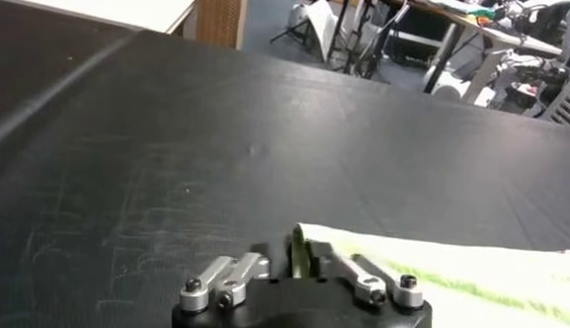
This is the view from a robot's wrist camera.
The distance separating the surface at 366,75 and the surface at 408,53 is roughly 1.851 metres.
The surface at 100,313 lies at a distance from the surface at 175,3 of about 0.734 metres.
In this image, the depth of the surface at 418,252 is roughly 0.257 metres.
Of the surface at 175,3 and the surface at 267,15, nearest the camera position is the surface at 175,3.
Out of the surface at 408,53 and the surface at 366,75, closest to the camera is the surface at 366,75.
